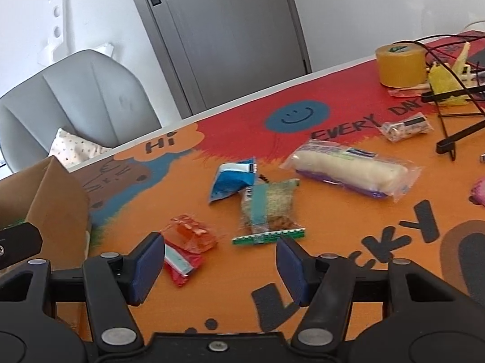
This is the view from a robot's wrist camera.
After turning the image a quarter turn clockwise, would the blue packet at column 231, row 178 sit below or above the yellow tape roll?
Above.
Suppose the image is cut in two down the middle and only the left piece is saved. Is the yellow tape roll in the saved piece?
No.
